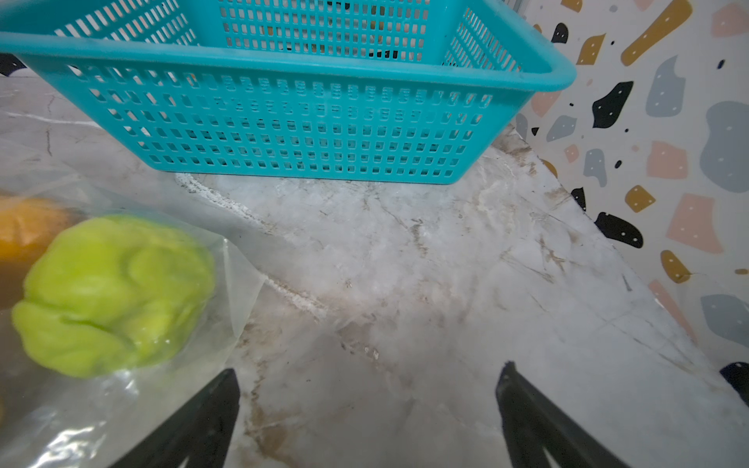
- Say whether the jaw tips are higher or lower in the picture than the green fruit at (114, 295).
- Lower.
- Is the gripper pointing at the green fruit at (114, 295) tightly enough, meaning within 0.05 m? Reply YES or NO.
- NO.
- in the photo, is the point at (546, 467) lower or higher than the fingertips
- Lower.
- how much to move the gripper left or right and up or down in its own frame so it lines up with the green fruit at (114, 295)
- Left by 0.100 m, up by 0.022 m.
